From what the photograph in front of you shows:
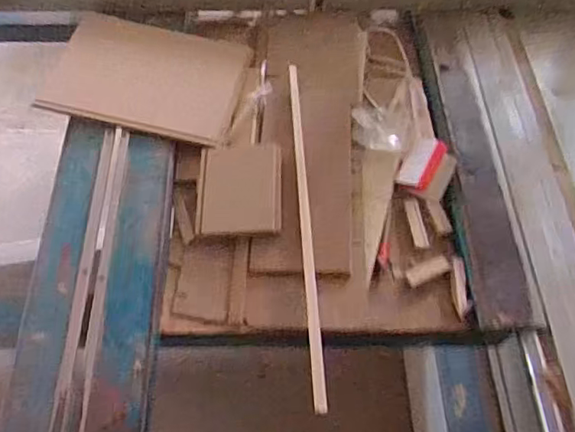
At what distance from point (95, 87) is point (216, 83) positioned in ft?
0.58

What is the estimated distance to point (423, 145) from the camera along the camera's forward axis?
2.456 ft

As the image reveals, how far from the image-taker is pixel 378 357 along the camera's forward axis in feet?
4.58

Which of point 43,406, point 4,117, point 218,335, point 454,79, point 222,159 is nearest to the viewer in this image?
point 43,406

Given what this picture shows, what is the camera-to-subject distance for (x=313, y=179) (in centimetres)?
72.4

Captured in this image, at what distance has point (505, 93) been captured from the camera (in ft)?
2.63

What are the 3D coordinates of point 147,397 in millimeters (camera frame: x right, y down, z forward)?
(-150, 193, 600)

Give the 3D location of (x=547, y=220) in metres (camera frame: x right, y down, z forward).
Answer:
(0.316, 0.005, 0.699)

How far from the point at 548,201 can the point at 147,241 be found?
1.626 feet

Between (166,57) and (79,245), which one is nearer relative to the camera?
(79,245)

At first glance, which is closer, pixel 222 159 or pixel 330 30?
pixel 222 159

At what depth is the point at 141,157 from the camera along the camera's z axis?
0.74m

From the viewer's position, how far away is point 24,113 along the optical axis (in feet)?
6.29

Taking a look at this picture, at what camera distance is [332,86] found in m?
0.79

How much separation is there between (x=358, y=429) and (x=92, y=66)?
3.370ft

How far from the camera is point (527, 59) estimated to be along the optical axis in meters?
0.83

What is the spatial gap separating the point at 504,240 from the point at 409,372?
31.32 inches

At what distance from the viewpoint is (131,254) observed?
0.66m

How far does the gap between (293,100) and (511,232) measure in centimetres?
33.1

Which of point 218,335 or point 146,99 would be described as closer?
point 218,335

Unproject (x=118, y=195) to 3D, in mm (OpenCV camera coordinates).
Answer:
(-214, -26, 705)

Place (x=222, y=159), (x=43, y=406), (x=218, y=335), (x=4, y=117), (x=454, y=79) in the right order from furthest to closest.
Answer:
(x=4, y=117)
(x=454, y=79)
(x=222, y=159)
(x=218, y=335)
(x=43, y=406)

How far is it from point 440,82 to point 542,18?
19.5 centimetres
